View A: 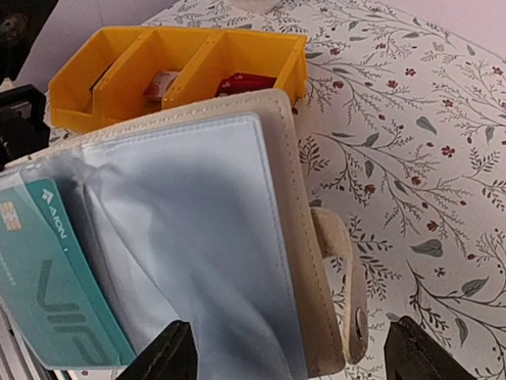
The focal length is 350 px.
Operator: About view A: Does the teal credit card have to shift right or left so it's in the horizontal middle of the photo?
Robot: Right.
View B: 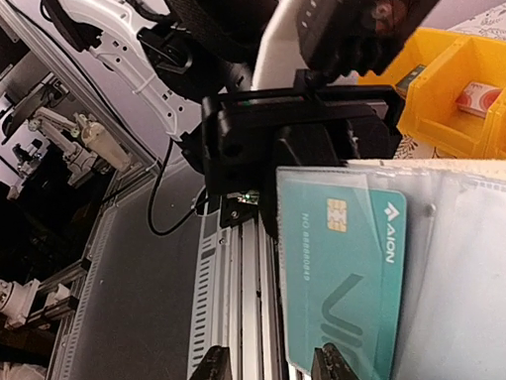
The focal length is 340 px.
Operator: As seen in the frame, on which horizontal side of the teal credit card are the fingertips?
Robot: Left.
